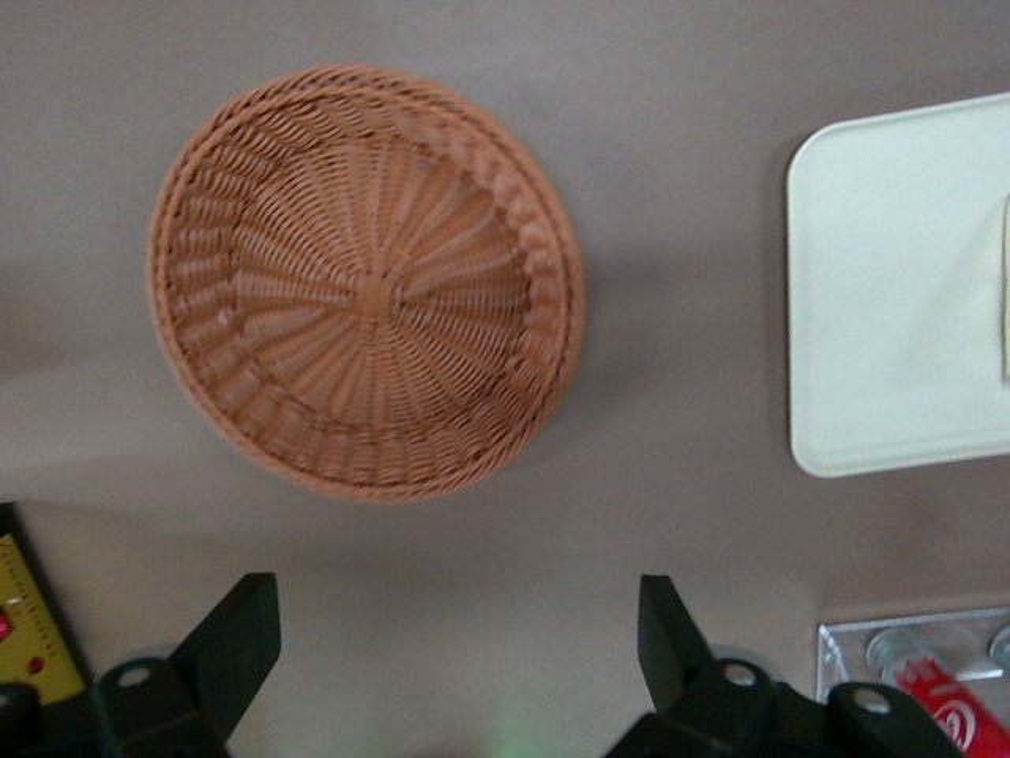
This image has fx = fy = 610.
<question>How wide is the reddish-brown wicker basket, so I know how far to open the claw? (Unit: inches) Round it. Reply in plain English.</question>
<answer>Around 11 inches across.</answer>
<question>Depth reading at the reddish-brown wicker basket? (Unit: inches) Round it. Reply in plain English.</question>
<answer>It's 18 inches away.</answer>
